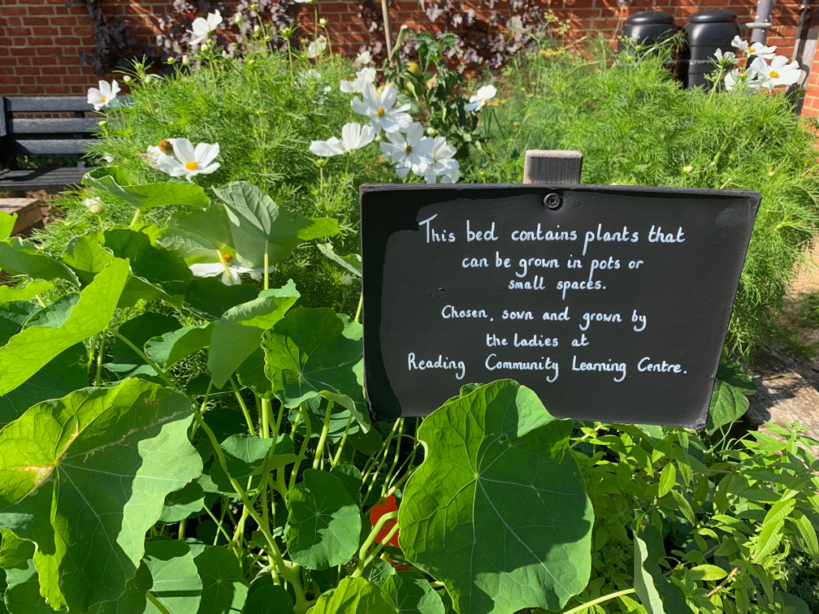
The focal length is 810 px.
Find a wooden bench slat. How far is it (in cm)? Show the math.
Pixel: (52, 125)
Endpoints: (8, 127), (98, 123)
Span in pixels = √((98 − 8)² + (127 − 123)²) = 90 px
Actual span ≈ 45.0 cm
Distance = focal length × actual span ÷ span in pixels = 810 × 45.0 ÷ 90 = 405.0 cm
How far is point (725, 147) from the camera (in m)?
2.336
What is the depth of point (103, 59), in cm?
475.2
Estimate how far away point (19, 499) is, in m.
1.291
